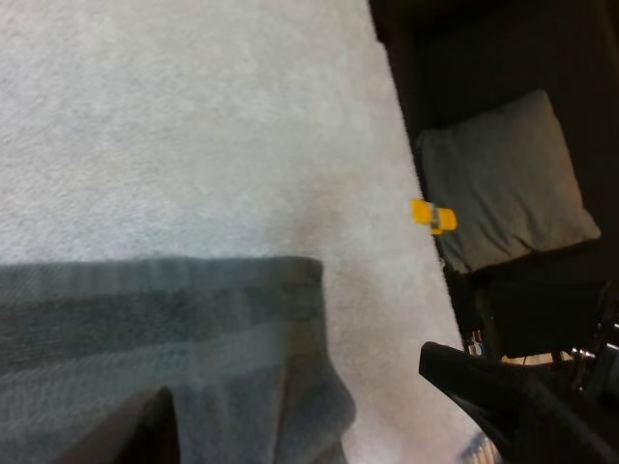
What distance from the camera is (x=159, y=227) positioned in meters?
0.343

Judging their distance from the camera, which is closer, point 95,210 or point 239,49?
point 95,210

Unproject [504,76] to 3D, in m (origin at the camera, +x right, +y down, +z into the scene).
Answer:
(0.348, -0.317, 1.136)

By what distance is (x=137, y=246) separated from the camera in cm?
32.8

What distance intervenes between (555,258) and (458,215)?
0.690 feet

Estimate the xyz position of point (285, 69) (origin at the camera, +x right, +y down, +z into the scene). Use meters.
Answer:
(-0.031, -0.144, 0.492)

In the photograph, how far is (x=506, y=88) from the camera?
1.139m

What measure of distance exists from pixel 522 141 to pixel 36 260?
103.0 centimetres

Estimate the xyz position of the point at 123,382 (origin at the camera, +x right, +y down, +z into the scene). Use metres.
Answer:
(-0.101, 0.071, 0.301)

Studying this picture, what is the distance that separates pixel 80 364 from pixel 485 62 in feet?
3.462

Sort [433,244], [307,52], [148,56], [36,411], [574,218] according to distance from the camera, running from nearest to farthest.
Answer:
[36,411] → [148,56] → [307,52] → [433,244] → [574,218]

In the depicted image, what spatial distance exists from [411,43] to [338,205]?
0.832 metres

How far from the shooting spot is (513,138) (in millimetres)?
1154

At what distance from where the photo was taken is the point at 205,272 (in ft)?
1.195

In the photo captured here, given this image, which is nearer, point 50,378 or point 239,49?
point 50,378

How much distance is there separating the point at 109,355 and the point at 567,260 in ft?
3.308

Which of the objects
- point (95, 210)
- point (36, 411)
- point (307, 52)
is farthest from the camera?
point (307, 52)

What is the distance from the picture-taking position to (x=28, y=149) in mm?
288

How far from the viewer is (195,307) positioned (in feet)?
1.148

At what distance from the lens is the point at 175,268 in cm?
34.6

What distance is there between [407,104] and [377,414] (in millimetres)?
890

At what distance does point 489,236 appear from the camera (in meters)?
1.216

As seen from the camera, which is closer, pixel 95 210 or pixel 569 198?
pixel 95 210
